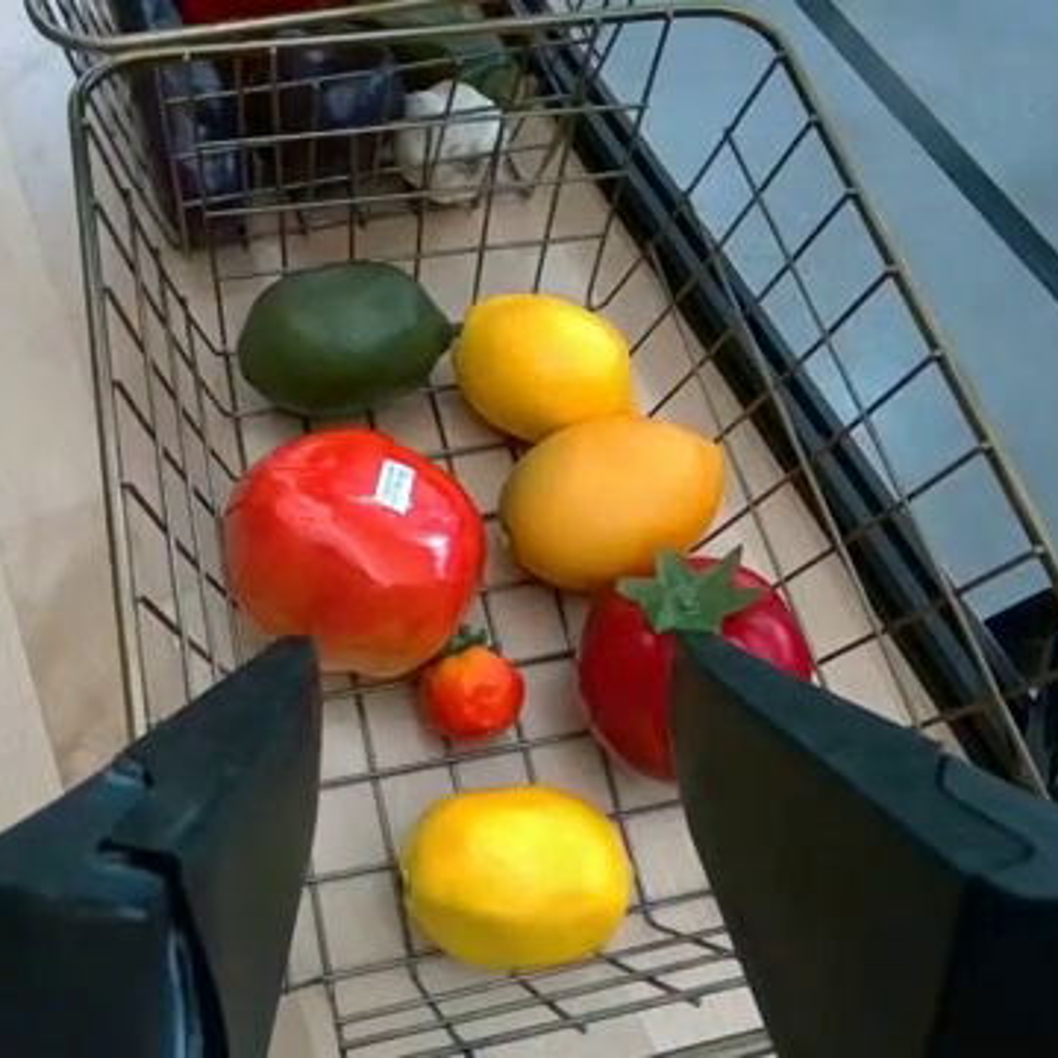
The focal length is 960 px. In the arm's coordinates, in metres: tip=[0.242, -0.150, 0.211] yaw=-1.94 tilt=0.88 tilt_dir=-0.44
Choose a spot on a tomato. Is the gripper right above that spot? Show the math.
Tomato: at (351, 518)
Going straight down, the gripper lands at: (369, 928)
Error right in the image ≈ -0.011 m
Error up in the image ≈ 0.104 m
Image right, in the arm's axes = (cos(yaw), sin(yaw)) = (cos(-1.94), sin(-1.94)) = (-0.361, -0.933)
Image up, in the arm's axes = (-sin(yaw), cos(yaw)) = (0.933, -0.361)
Move = error right · image right + error up · image up = -0.011 · (-0.361, -0.933) + 0.104 · (0.933, -0.361) = (0.101, -0.027) m
New position = tip + move = (0.242, -0.150) + (0.101, -0.027) = (0.343, -0.177) m
Length of the move = √(0.101² + (-0.027)²) = 0.105 m
Lined up (within 0.02 m)? 0.105 ≥ 0.02, so no
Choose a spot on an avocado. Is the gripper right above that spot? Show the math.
Avocado: at (345, 339)
Going straight down, the gripper lands at: (369, 928)
Error right in the image ≈ -0.014 m
Error up in the image ≈ 0.186 m
Image right, in the arm's axes = (cos(yaw), sin(yaw)) = (cos(-1.94), sin(-1.94)) = (-0.361, -0.933)
Image up, in the arm's axes = (-sin(yaw), cos(yaw)) = (0.933, -0.361)
Move = error right · image right + error up · image up = -0.014 · (-0.361, -0.933) + 0.186 · (0.933, -0.361) = (0.179, -0.054) m
New position = tip + move = (0.242, -0.150) + (0.179, -0.054) = (0.421, -0.204) m
Length of the move = √(0.179² + (-0.054)²) = 0.187 m
Lined up (within 0.02 m)? 0.187 ≥ 0.02, so no
